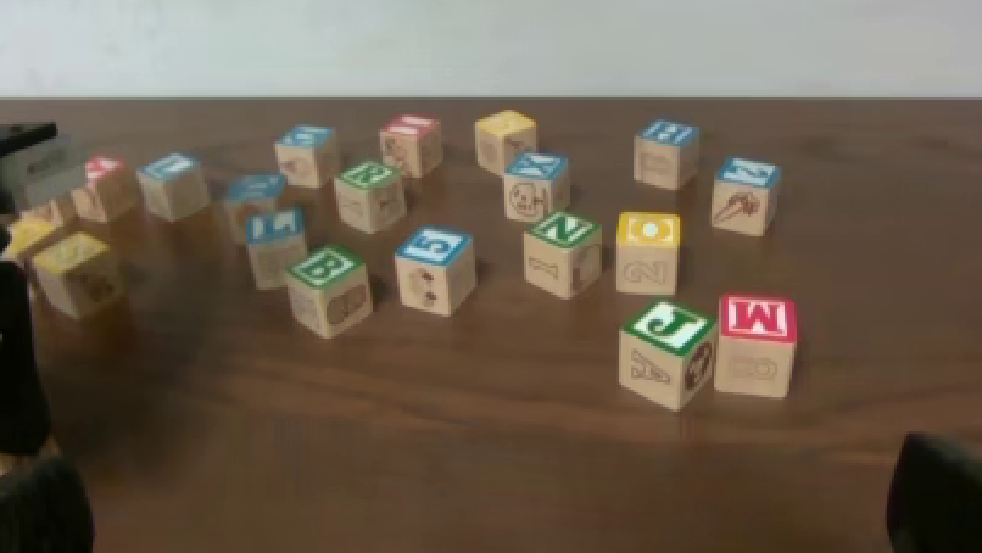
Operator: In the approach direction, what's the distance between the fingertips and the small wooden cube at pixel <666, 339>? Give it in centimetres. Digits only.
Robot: 20.4
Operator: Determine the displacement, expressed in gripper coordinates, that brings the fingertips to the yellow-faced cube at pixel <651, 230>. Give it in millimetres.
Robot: 87 right; 91 down; 285 forward
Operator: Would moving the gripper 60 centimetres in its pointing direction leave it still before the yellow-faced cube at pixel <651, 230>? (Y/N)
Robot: N
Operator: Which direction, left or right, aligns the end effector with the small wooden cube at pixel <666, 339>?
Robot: right
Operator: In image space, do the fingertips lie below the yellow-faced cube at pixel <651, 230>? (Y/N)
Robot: Y
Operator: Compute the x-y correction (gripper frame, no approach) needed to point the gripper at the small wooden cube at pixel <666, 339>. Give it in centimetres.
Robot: 7.8 right; 10.3 down
